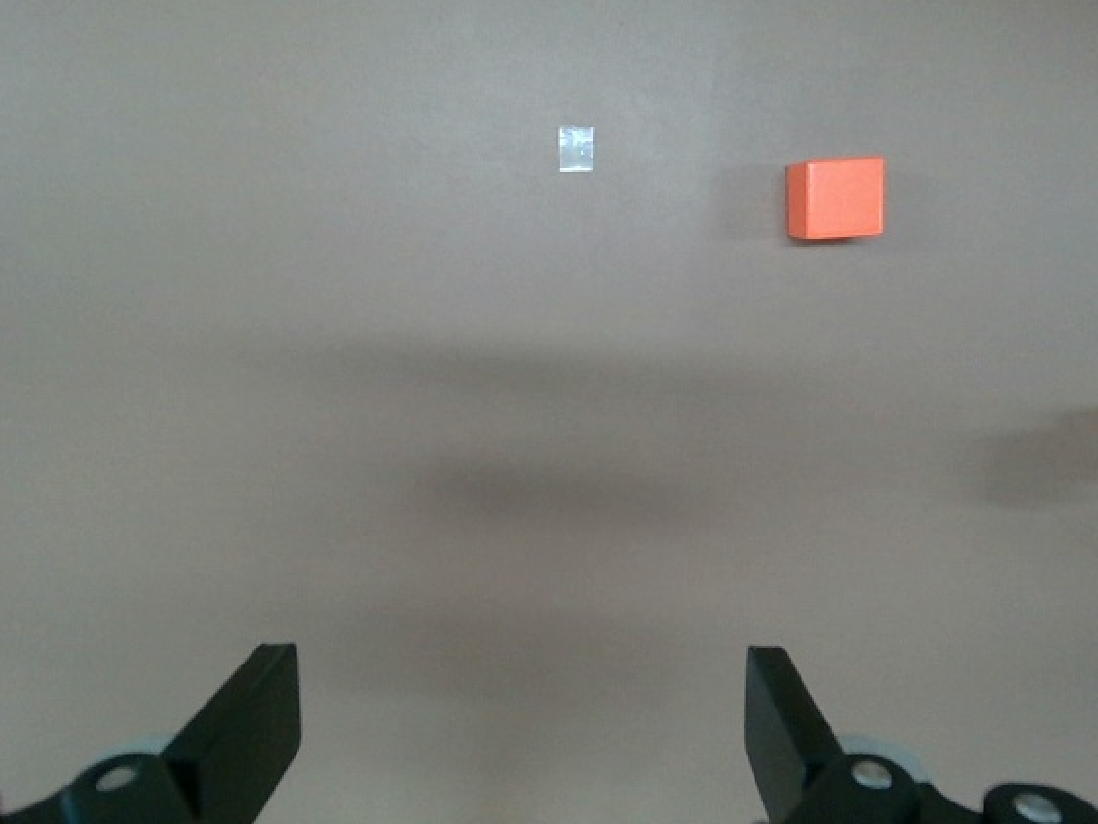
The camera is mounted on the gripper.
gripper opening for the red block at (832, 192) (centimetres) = 6
